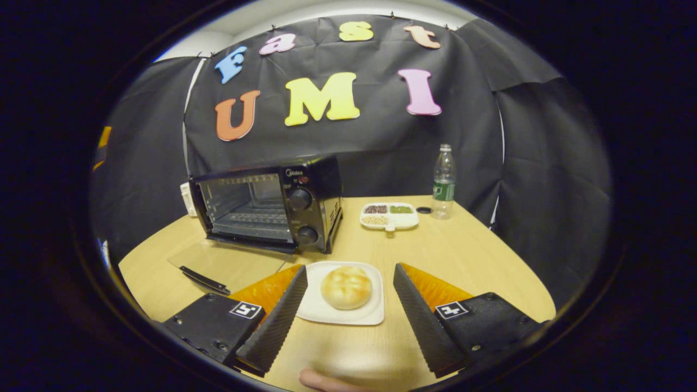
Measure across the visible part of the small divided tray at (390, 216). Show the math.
Actual size ≈ 16.0 cm
Edge pixels: (360, 216), (417, 216)
Size in pixels = 417 - 360 = 57 px
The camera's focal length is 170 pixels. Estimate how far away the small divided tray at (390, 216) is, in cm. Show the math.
Depth = focal length × actual size / size in pixels = 170 × 16.0 / 57 = 47.7 cm
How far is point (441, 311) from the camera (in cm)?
6.2
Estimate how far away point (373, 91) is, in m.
0.634
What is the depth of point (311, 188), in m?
0.277
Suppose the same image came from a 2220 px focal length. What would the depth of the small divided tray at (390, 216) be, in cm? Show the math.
Depth = focal length × actual size / size in pixels = 2220 × 16.0 / 57 = 623.2 cm
